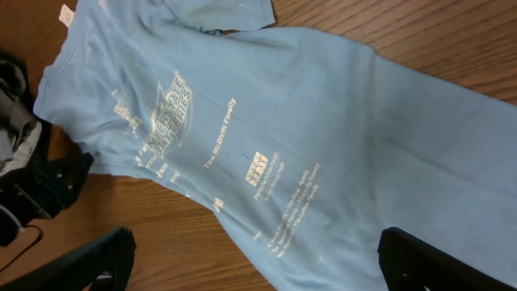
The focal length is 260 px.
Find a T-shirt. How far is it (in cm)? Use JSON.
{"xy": [331, 146], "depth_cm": 28.6}
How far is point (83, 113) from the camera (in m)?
0.423
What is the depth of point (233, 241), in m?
0.372
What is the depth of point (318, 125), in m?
0.286
